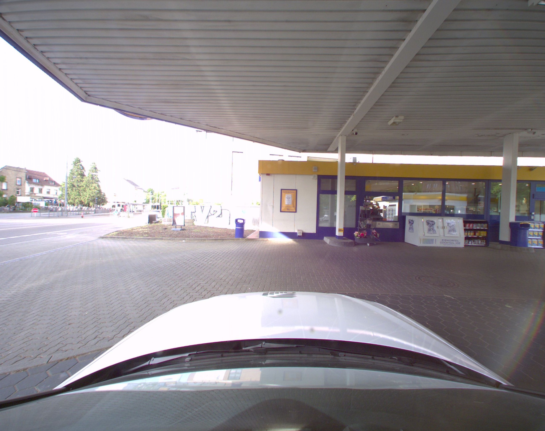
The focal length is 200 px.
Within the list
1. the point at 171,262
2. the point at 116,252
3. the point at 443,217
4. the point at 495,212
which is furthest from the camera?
the point at 495,212

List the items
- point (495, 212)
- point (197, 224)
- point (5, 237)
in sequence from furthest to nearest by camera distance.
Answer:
point (197, 224) > point (5, 237) > point (495, 212)

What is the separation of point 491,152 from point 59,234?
25538 millimetres

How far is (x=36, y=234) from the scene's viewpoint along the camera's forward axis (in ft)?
41.5

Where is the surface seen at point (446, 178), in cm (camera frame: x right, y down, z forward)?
(762, -159, 912)

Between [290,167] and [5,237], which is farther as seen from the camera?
[5,237]

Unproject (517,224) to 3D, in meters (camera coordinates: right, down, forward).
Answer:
(9.26, 0.38, 7.81)

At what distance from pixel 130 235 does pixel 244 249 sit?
7.77m

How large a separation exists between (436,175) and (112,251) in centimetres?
1369

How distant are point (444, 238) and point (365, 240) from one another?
3251mm

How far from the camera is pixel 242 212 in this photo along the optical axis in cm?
1490

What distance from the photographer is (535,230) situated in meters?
8.55

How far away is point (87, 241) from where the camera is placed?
10205 mm

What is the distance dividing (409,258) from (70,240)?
1586 cm

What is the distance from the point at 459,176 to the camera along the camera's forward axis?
29.5ft

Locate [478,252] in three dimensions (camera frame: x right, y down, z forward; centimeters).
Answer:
(737, 135, 742)

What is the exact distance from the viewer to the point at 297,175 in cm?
932

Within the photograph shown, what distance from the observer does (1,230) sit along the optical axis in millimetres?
13764

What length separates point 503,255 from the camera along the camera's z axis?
22.8ft

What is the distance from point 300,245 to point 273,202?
2497 millimetres

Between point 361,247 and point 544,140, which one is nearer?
point 361,247

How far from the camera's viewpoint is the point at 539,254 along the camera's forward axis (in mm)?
7269

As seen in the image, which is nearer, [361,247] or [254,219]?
[361,247]
